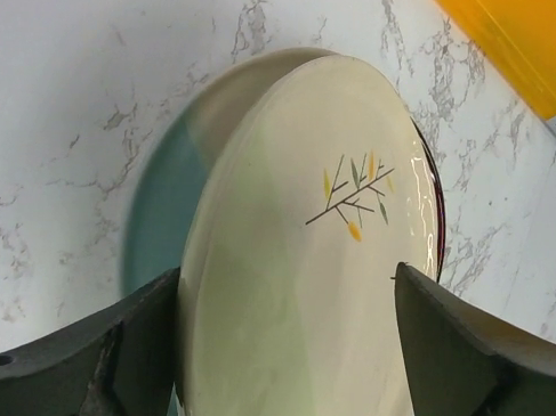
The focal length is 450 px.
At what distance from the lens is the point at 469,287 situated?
1.219 feet

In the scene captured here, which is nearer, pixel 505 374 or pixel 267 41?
pixel 505 374

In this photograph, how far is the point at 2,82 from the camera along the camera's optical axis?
19.6cm

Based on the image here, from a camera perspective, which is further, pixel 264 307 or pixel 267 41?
pixel 267 41

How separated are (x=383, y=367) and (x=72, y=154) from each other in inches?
7.17

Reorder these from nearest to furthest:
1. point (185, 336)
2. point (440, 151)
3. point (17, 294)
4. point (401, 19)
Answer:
1. point (185, 336)
2. point (17, 294)
3. point (401, 19)
4. point (440, 151)

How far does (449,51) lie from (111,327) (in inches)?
12.75

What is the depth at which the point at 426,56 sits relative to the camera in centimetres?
32.2

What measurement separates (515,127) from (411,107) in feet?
0.43

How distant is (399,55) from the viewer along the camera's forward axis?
0.31 meters

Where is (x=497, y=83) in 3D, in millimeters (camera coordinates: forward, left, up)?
(367, -182, 104)

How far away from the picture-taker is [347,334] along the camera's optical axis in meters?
0.20

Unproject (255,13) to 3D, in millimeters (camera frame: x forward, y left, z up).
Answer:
(253, 13, 109)

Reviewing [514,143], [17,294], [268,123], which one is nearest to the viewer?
[268,123]

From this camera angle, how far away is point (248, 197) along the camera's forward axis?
0.15 m

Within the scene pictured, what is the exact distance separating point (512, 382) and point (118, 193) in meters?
0.20

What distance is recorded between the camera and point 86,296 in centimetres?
22.0

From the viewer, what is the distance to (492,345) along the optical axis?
0.261 ft

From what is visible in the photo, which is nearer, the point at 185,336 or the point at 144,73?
the point at 185,336

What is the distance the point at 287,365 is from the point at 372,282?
0.07 m

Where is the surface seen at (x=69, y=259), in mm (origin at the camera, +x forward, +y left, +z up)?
(214, 99, -24)

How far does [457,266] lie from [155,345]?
0.999 feet

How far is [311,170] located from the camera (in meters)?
0.17
